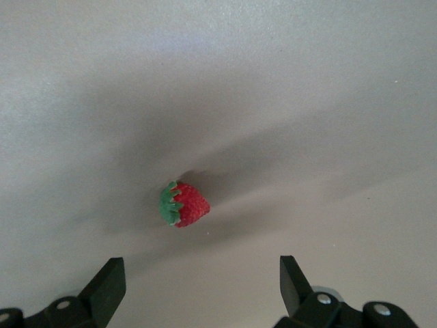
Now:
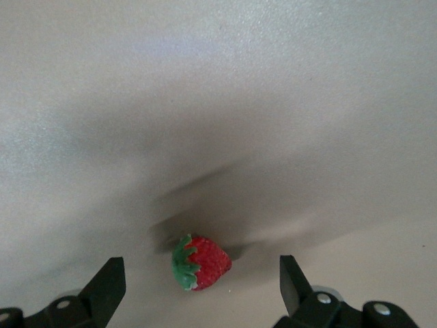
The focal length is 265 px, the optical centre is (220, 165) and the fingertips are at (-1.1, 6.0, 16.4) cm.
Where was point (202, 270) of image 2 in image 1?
[184, 207]
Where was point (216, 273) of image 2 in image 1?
[196, 212]
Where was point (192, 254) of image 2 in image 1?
[177, 195]
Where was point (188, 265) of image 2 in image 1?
[173, 204]
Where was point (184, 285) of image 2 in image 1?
[169, 221]
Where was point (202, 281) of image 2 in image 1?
[184, 217]
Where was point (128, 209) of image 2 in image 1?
[121, 164]
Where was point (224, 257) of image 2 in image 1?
[204, 201]
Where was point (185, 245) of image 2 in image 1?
[171, 189]
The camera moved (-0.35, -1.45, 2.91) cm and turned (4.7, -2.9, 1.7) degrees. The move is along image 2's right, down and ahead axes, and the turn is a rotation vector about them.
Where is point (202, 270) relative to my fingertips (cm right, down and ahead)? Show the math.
Match in image 1: (184, 207)
Lens distortion: small
Corrected for the turn = (184, 207) rotated by (-4.7, 2.9, -1.7) degrees = (199, 230)
Parallax in y = 230 - 270 = -40 px
Pixels from centre = 230 - 165 = 65 px
Depth = (focal length · move down - pixels from centre · move ahead) / parallax = (265 · (-1.45) - 65 · 2.91) / (-40) = (-384.25 - 189.15) / (-40) = -573.4 / (-40) = 14.3 cm
Right of the camera = (x - centre x) · depth / focal length = (202 - 220) · 14.3 / 265 = -1.0 cm
Down from the camera = (y - centre y) · depth / focal length = (270 - 165) · 14.3 / 265 = 5.7 cm
From the fingertips = (right, down, depth) - fingertips = (-1.0, 5.7, 14.3) - (-1.1, 6.0, 16.4) = (0.1, -0.3, -2.1) cm
If I closed now, would that point be between the fingertips? yes
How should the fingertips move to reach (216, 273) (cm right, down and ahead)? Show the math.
Match in image 1: (196, 212)
Lens distortion: small
Corrected for the turn = (196, 212) rotated by (-4.7, 2.9, -1.7) degrees = (211, 235)
Parallax in y = 235 - 273 = -38 px
Pixels from centre = 235 - 165 = 70 px
Depth = (focal length · move down - pixels from centre · move ahead) / parallax = (265 · (-1.45) - 70 · 2.91) / (-38) = (-384.25 - 203.7) / (-38) = -587.95 / (-38) = 15.5 cm
Right of the camera = (x - centre x) · depth / focal length = (216 - 220) · 15.5 / 265 = -0.2 cm
Down from the camera = (y - centre y) · depth / focal length = (273 - 165) · 15.5 / 265 = 6.3 cm
From the fingertips = (right, down, depth) - fingertips = (-0.2, 6.3, 15.5) - (-1.1, 6.0, 16.4) = (0.9, 0.3, -0.9) cm
If I closed now, would that point be between the fingertips? yes
